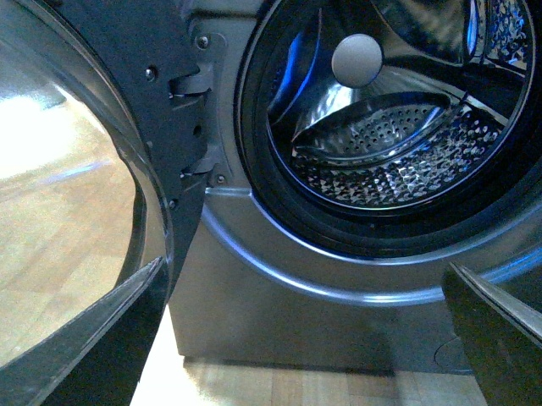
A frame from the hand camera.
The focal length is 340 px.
What's nearer the camera in this picture, the point at 138,223 or the point at 92,55? -> the point at 92,55
What's nearer the camera in this picture, the point at 365,266 or the point at 411,131? -> the point at 365,266
What's nearer the camera in this picture, the point at 483,207 or the point at 339,43? -> the point at 483,207
How much distance separates the camera from the point at 306,114? -> 80.0 cm
